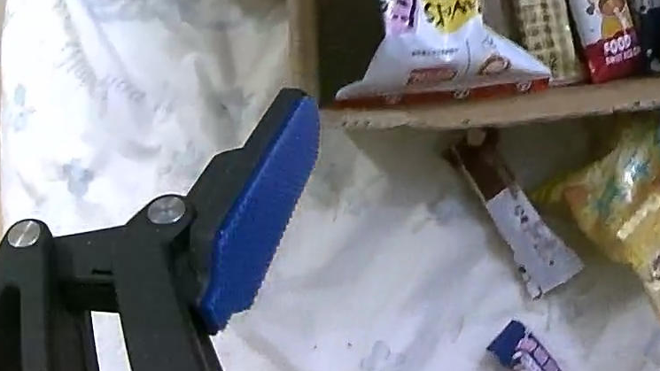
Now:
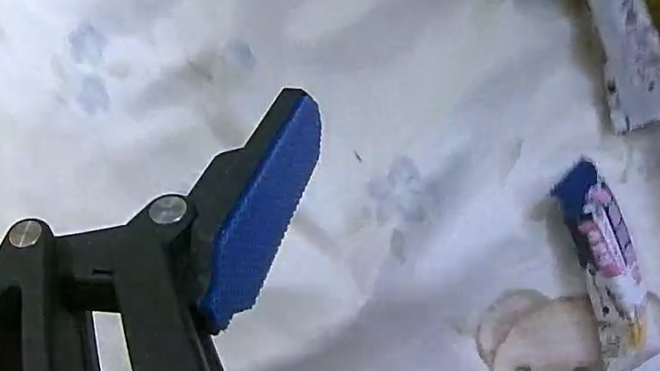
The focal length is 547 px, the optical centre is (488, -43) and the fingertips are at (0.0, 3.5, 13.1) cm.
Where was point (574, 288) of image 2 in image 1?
out of view
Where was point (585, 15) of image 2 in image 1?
[491, 222]
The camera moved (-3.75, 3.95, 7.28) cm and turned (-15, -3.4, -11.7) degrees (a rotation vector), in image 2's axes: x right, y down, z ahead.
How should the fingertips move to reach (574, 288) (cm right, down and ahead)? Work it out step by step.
Match in image 1: out of view, so can't triangulate
Depth by eye ~ 16.4 cm
Right of the camera ~ 3.0 cm
Down from the camera ~ 11.6 cm
From the fingertips = (right, down, depth) - fingertips = (3.0, 11.6, 16.4) - (0.0, 3.5, 13.1) = (3.0, 8.1, 3.3) cm
Would closing now pinch that exact spot? no
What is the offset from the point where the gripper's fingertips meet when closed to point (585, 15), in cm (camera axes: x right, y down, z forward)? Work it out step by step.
Match in image 1: (491, 222)
Lens distortion: too large to triangulate
Depth by eye ~ 19.8 cm
Right of the camera = (x - centre x) * depth / focal length = (585 - 488) * 19.8 / 547 = 3.5 cm
Down from the camera = (y - centre y) * depth / focal length = (15 - (-43)) * 19.8 / 547 = 2.1 cm
From the fingertips = (right, down, depth) - fingertips = (3.5, 2.1, 19.8) - (0.0, 3.5, 13.1) = (3.5, -1.4, 6.7) cm
Would closing now pinch that exact spot? no
